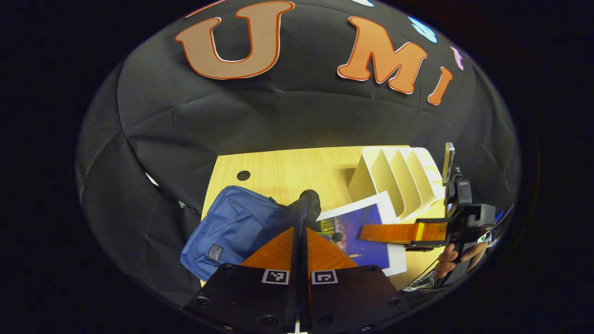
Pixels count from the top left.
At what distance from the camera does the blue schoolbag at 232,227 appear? 12.7 in
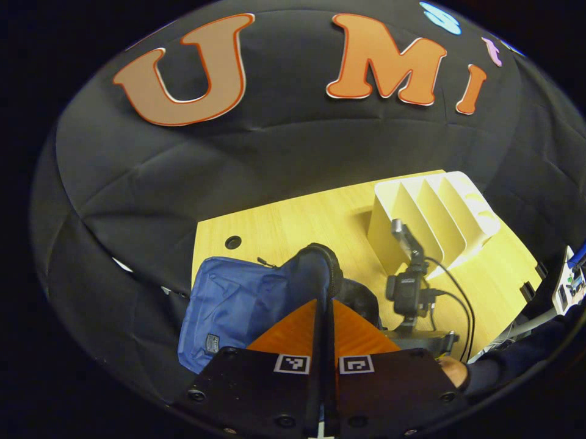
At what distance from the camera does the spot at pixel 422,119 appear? 17.5 in
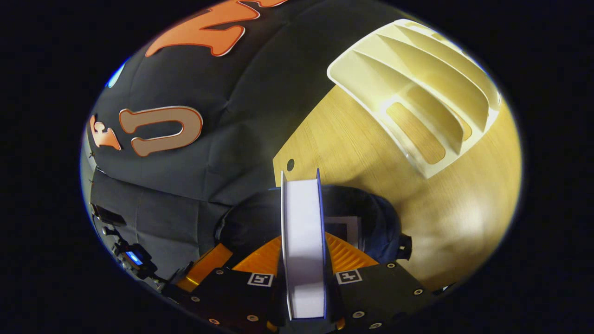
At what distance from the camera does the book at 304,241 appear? 4.4 in
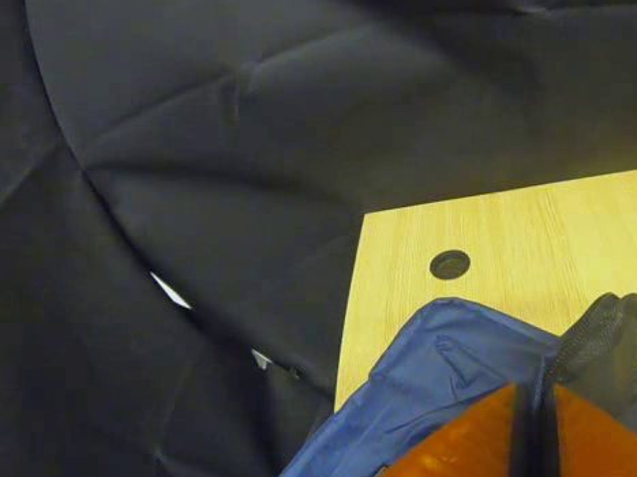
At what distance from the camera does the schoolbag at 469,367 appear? 13.8 in
